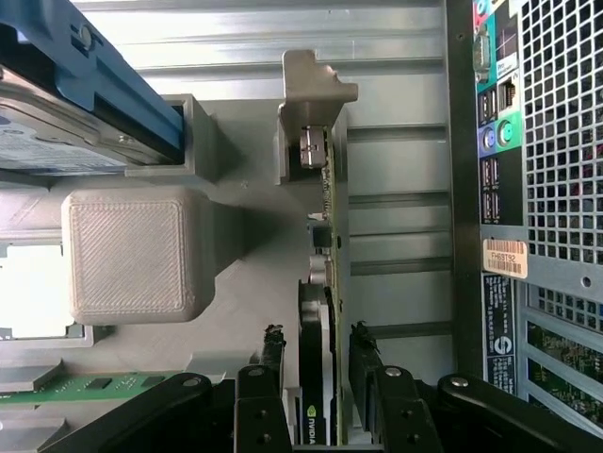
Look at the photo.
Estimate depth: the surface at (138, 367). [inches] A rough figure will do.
The surface at (138, 367) sits about 8 inches away.
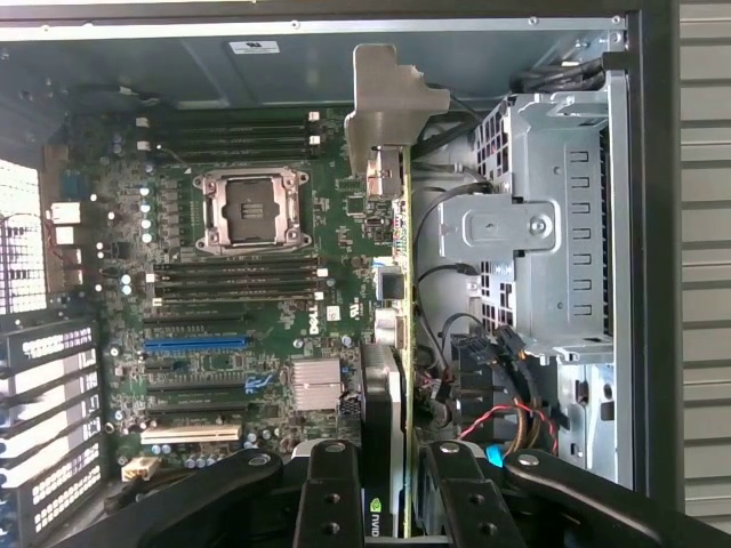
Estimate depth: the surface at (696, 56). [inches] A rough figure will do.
The surface at (696, 56) sits about 16 inches away.
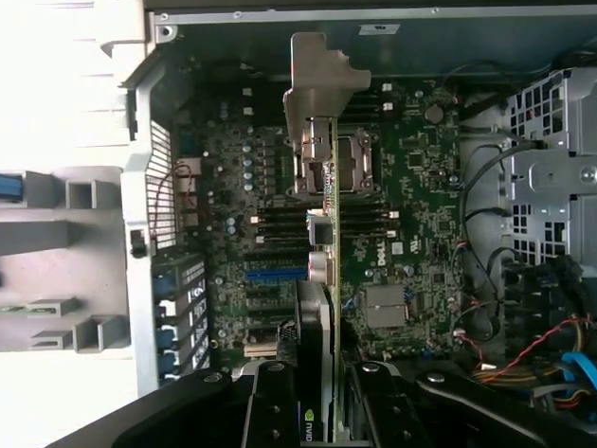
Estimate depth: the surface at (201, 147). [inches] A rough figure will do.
The surface at (201, 147) sits about 16 inches away.
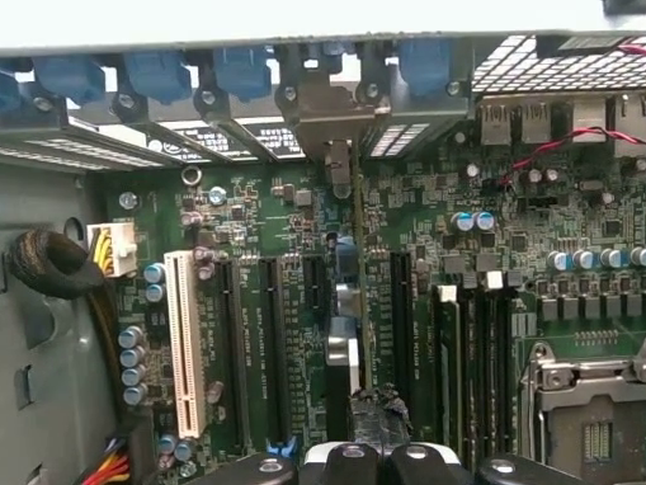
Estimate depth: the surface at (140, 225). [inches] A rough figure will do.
The surface at (140, 225) sits about 9 inches away.
